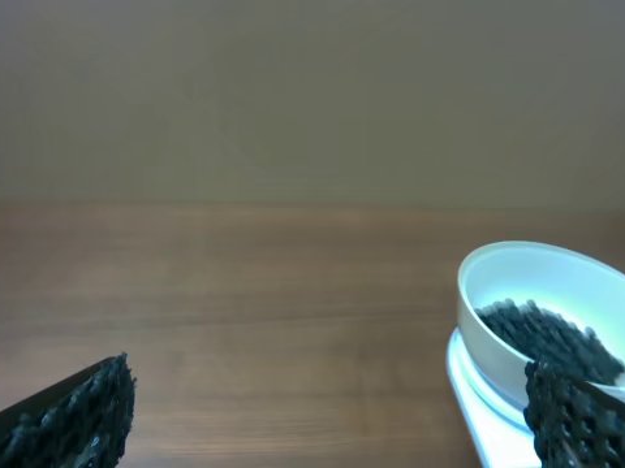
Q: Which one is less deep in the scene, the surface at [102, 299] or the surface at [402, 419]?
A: surface at [402, 419]
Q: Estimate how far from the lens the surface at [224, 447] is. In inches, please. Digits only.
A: 12.8
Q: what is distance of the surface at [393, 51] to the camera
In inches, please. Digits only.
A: 20.7
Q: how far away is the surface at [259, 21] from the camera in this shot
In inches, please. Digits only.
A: 19.9
